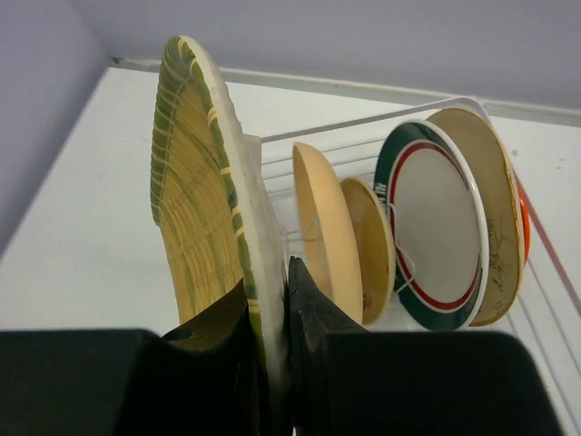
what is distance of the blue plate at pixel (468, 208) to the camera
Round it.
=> No blue plate visible
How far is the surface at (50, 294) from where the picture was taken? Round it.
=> 46 cm
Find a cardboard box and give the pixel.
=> Not found
